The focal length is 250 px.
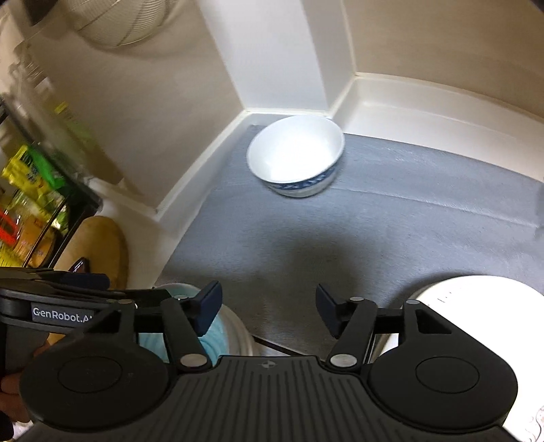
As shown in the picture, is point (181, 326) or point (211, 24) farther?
point (211, 24)

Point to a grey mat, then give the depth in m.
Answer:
(357, 231), 0.252 m

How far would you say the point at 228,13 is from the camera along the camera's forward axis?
0.806 feet

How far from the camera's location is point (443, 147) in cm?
27.3

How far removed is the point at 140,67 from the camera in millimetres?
220

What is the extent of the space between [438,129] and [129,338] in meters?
0.443

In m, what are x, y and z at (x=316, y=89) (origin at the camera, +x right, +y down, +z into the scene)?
(0.069, -0.193, 0.309)

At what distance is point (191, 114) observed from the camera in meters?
0.307

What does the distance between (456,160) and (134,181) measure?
0.410 meters

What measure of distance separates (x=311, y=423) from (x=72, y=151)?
0.537 metres

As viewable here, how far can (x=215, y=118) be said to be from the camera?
0.346 m

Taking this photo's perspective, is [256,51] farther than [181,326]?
Yes

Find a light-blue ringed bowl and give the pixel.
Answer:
(212, 334)

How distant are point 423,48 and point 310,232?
0.364m

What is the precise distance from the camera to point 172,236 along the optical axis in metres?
0.330

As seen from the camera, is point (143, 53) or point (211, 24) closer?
point (143, 53)

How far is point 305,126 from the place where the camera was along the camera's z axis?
317 mm

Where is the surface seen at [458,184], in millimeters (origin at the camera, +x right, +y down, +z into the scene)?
(234, -53, 241)

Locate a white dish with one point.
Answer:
[476,299]

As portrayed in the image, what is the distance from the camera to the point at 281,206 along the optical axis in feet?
0.982

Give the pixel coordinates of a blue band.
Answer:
(306,183)
